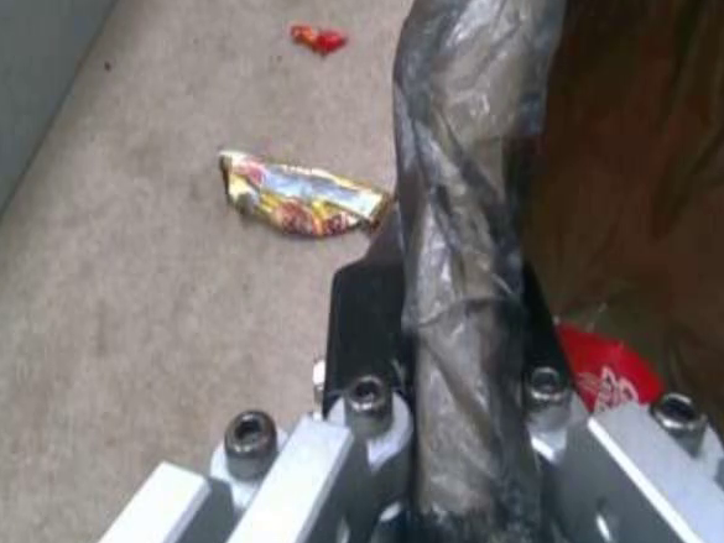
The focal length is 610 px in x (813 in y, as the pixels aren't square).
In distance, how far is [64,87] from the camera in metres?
0.821

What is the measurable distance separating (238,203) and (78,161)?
0.787 ft

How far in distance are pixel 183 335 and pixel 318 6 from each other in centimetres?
46.3

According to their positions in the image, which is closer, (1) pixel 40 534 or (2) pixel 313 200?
(1) pixel 40 534

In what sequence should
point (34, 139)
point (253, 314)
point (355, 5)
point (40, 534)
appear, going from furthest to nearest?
point (355, 5)
point (34, 139)
point (253, 314)
point (40, 534)

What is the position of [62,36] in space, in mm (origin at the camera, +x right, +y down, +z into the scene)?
(-406, -239, 805)

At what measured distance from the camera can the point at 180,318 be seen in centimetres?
64.6

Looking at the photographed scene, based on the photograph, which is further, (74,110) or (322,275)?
(74,110)

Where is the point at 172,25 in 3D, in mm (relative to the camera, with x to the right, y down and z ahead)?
(-289, -281, 906)

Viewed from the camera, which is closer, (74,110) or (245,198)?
(245,198)

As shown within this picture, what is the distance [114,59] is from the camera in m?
0.871

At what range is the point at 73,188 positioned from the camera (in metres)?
0.749

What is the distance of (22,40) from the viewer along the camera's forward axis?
0.733 m

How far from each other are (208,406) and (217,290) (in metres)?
0.106

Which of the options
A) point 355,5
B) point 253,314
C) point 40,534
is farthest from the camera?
point 355,5

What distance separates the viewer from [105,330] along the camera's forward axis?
2.114 ft

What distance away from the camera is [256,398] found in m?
0.594

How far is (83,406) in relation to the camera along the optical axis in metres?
0.604

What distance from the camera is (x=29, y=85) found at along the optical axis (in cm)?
75.2

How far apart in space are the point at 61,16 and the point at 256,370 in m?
0.483

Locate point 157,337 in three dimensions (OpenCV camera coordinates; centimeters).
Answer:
(-21.4, 5.1, 63.7)

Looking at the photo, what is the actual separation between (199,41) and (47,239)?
1.025ft

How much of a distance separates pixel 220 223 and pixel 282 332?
5.69 inches
